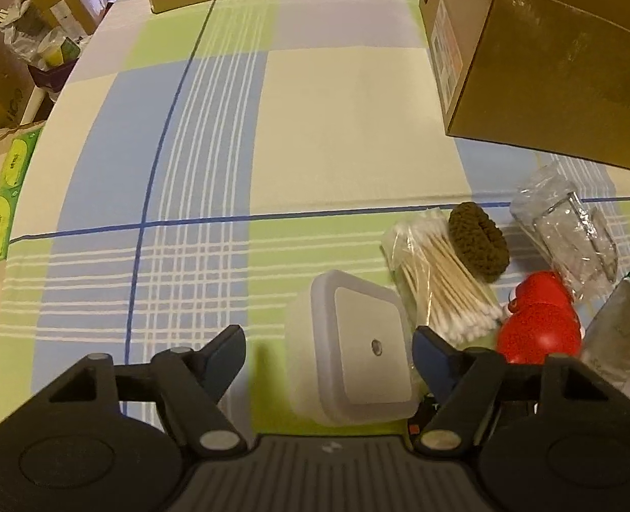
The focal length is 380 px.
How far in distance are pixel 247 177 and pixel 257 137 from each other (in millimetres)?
35

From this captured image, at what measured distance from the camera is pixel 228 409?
0.18m

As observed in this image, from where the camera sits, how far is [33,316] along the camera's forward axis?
19.8 centimetres

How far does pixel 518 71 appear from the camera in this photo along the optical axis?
187 mm

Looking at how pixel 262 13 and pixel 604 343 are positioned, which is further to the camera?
pixel 262 13

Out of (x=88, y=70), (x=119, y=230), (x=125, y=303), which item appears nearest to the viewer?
(x=125, y=303)

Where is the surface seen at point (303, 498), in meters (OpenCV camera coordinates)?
(-0.002, 0.037, 0.049)

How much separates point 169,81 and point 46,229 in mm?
159

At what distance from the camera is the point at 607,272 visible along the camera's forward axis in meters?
0.15

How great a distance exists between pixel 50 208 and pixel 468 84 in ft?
1.00

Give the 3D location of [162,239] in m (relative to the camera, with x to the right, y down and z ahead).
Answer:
(-0.095, -0.010, 0.222)

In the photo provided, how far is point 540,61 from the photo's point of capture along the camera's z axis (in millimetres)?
175

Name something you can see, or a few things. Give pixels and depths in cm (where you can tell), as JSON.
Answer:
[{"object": "white square night light", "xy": [354, 354], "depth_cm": 14.4}, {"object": "open cardboard box", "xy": [569, 85], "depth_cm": 18.5}, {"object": "crumpled clear wrapper", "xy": [564, 232]}, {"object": "counter", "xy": [341, 121], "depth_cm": 26.0}]

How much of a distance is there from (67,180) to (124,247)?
8.9cm

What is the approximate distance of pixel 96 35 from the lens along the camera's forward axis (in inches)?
12.78

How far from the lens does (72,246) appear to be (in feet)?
0.72

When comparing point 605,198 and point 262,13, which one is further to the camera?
point 262,13

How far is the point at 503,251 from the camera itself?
20.1cm
